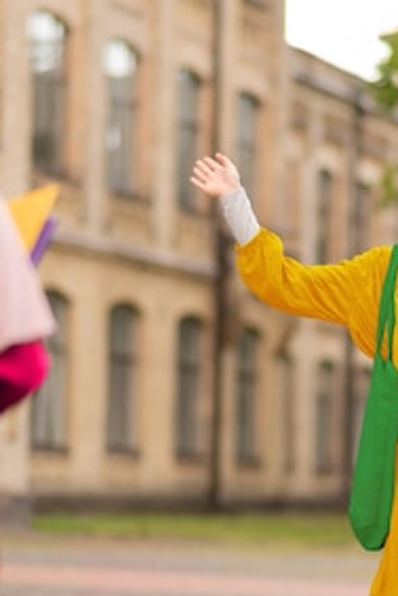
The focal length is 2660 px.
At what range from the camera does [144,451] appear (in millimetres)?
39719

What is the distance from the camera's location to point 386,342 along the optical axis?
7.53 meters

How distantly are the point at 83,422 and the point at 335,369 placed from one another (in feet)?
46.1

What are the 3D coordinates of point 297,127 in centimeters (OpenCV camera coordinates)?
(183, -316, 4934)

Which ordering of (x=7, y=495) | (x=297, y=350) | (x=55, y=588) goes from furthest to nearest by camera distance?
(x=297, y=350) → (x=7, y=495) → (x=55, y=588)

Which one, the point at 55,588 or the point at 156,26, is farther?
the point at 156,26

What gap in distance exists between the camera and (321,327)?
49.8m

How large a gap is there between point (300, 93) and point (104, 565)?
24336 mm

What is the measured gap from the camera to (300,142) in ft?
163

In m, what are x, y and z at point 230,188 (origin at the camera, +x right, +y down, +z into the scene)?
(0.09, -0.30, 7.37)

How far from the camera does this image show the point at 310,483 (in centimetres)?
4843

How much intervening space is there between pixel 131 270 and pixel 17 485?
6.56 meters

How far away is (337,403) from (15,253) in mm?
46507

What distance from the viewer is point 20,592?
2035 cm

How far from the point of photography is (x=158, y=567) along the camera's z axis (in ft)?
84.8

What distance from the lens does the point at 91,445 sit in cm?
3790

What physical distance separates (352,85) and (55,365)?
16.9m

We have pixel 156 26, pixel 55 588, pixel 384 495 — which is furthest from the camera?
pixel 156 26

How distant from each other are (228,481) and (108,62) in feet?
25.3

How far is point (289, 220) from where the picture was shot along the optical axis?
49.9 meters

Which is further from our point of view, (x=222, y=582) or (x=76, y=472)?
(x=76, y=472)

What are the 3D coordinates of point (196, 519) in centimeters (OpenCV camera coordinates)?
(-3, 336, 4045)
